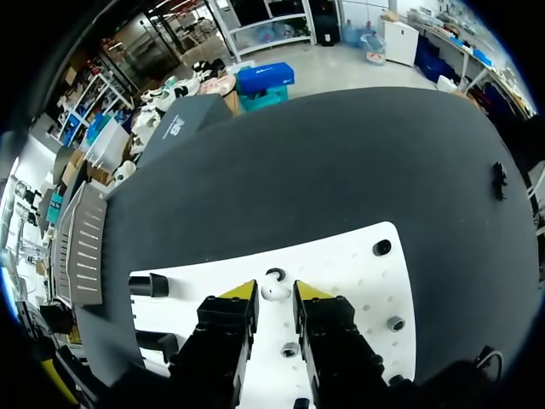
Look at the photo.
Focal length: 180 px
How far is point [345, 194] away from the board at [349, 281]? I get 7.3 centimeters.
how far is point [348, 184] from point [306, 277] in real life Close to 8.7 centimeters.
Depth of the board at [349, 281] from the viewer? Around 11.6 centimeters.
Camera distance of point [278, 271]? About 12.5 centimeters.
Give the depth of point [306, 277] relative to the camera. 12.5 centimeters.
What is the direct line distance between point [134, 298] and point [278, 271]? Roughly 19.6 centimeters in a straight line.
